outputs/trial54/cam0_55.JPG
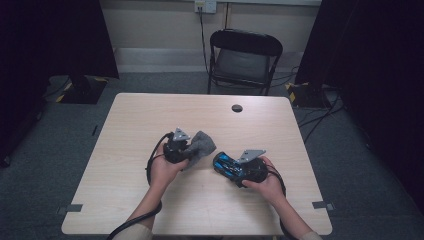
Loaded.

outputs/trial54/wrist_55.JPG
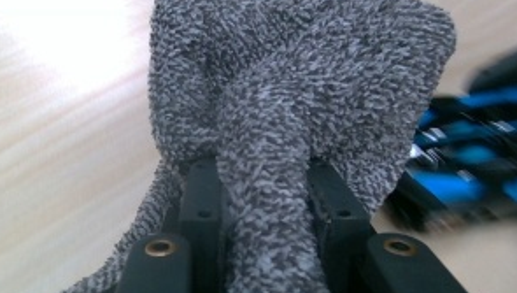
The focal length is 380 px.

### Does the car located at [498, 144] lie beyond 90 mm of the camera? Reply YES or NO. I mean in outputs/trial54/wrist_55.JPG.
YES

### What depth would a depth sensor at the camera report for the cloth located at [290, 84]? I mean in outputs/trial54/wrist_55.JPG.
99 mm

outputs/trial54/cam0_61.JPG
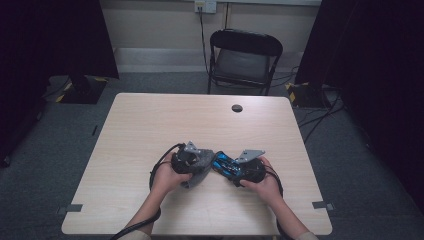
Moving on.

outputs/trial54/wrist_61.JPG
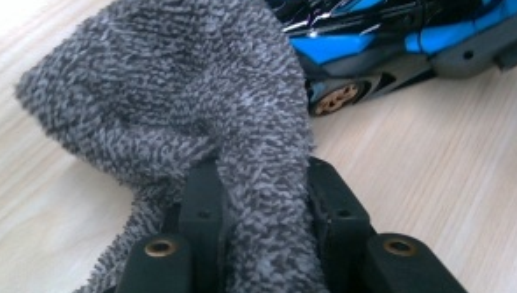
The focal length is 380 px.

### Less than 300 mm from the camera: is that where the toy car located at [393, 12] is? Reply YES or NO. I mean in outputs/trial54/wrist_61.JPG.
YES

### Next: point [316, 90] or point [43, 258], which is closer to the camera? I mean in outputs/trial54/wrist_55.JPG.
Point [316, 90]

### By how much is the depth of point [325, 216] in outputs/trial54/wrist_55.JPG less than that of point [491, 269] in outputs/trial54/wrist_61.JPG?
61 mm

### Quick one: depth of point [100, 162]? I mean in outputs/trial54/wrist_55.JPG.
180 mm

